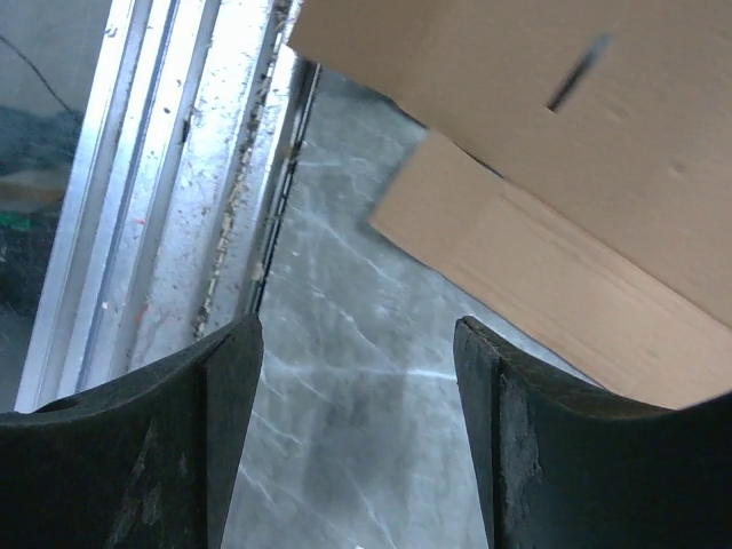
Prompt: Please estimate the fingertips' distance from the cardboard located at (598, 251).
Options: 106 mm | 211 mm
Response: 106 mm

